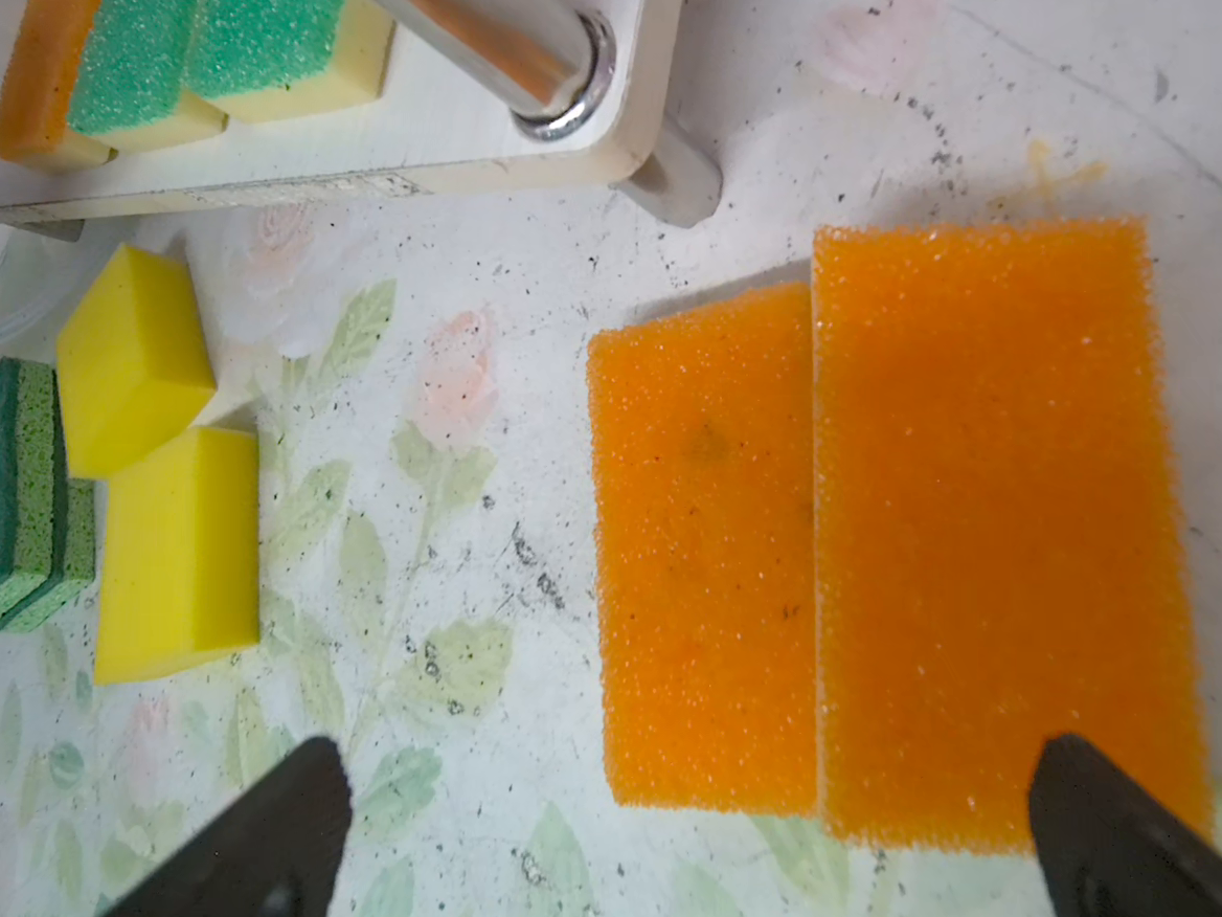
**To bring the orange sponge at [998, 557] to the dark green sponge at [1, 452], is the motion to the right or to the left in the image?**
left

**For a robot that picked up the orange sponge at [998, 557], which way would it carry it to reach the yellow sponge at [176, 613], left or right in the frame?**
left

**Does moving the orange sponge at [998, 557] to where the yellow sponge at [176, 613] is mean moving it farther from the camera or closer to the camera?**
farther

